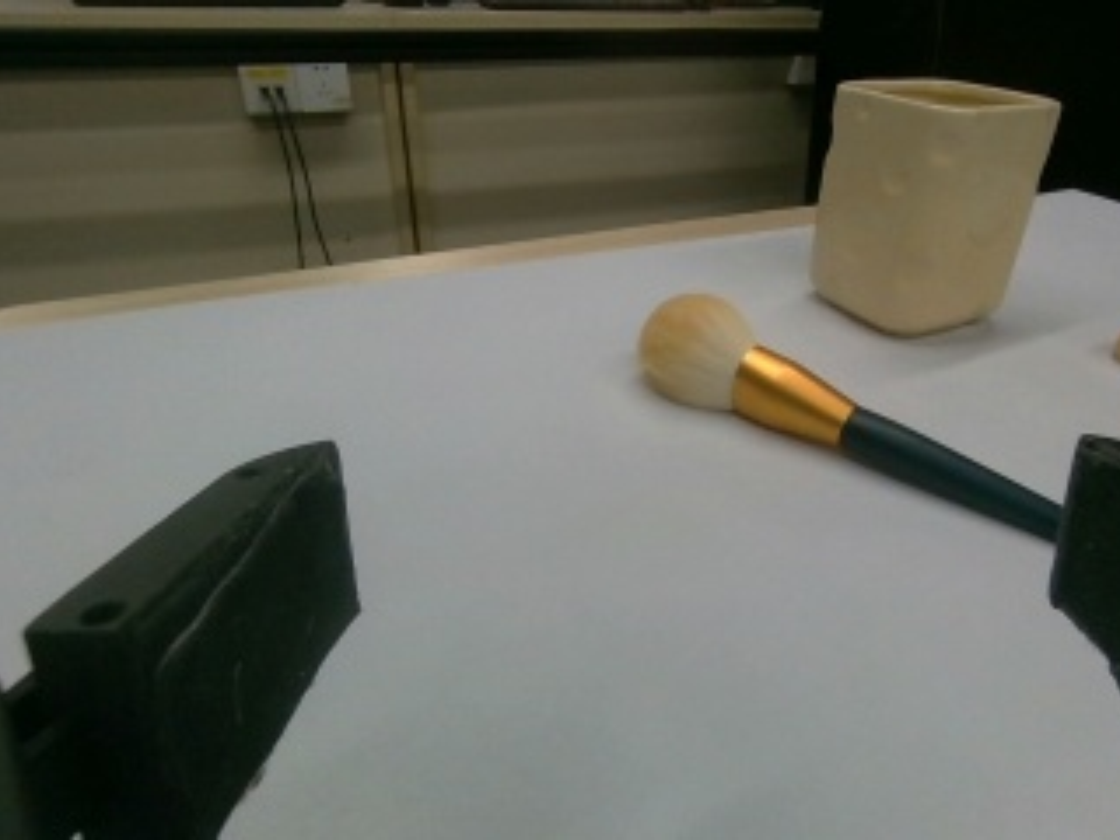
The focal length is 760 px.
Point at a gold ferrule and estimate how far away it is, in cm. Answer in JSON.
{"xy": [789, 400], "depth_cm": 28.5}
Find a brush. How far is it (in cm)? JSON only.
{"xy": [705, 362], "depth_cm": 29.6}
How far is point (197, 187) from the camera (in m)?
1.282
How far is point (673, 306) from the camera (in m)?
0.309
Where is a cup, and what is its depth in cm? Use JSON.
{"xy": [939, 152], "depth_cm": 32.5}
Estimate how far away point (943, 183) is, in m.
0.331
